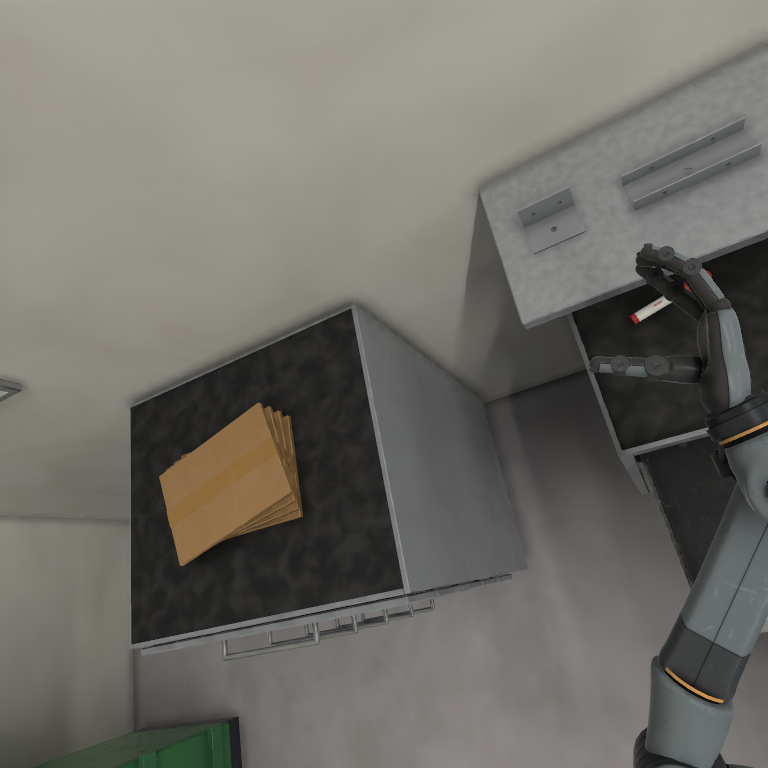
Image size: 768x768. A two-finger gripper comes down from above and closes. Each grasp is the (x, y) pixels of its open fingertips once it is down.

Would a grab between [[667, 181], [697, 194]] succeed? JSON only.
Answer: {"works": true}

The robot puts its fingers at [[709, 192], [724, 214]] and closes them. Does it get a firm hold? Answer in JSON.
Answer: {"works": false, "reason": "misses"}

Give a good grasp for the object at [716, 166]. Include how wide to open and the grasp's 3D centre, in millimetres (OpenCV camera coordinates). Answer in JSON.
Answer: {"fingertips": [[686, 172], [703, 192]], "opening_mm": 40, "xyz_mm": [430, -280, 726]}

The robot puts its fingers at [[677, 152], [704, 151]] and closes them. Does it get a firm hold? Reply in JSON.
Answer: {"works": false, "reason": "finger_hits_object"}

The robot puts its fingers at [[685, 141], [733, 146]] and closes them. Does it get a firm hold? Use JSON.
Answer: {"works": true}

